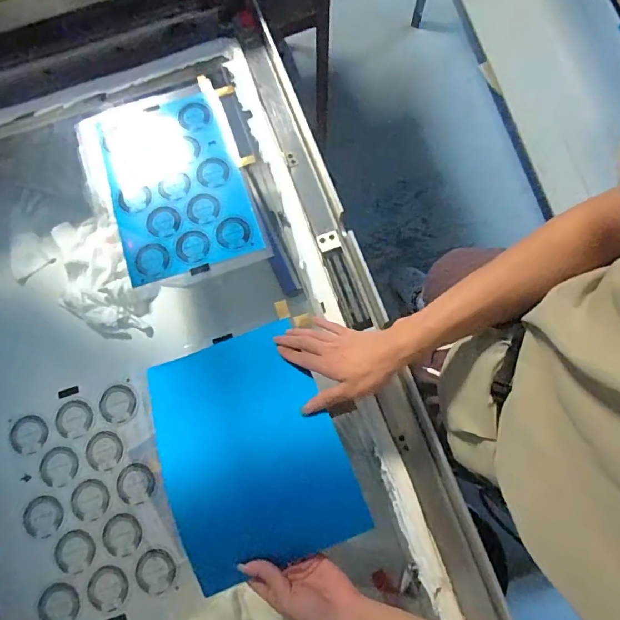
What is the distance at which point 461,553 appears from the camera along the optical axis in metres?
0.578

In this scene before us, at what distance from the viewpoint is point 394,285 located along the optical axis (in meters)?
1.485

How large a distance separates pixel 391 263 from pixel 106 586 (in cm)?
123.2

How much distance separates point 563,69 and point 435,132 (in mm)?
467

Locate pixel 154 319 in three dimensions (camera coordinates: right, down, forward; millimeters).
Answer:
(-297, 19, 838)

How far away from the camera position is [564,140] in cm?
160.1

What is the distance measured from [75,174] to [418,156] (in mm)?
1172

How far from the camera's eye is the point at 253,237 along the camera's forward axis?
0.682 metres

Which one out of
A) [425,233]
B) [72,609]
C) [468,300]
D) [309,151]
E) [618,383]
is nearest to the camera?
[618,383]

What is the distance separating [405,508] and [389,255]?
109.3cm

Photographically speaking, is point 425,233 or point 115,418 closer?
point 115,418

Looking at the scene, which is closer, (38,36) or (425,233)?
(38,36)

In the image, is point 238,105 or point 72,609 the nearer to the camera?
point 72,609

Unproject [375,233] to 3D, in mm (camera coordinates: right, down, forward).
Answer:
(236, -279, 1594)

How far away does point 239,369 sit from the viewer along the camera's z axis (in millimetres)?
630

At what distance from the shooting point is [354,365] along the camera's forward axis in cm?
51.6

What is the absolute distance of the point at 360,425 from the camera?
60.4 centimetres

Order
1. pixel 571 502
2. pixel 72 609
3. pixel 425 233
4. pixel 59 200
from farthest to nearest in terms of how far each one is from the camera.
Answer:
pixel 425 233, pixel 59 200, pixel 72 609, pixel 571 502

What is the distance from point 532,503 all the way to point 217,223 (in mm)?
549

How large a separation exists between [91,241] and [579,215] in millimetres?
806

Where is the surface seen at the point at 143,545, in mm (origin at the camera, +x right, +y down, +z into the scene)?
(-221, 312, 583)

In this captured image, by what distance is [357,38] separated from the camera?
1680mm

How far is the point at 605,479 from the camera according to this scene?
279 mm
